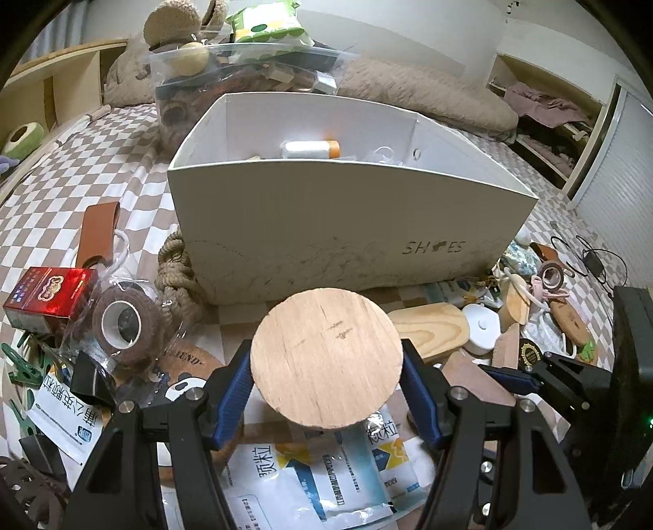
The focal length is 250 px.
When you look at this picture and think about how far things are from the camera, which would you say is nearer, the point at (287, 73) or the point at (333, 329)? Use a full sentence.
Between the point at (287, 73) and the point at (333, 329), the one more in the foreground is the point at (333, 329).
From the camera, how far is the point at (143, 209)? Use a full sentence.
By my estimate, the point at (143, 209) is 241 mm from the camera.
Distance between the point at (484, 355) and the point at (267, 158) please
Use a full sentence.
The Euclidean distance from the point at (484, 355) to the point at (267, 158) measures 383 mm.
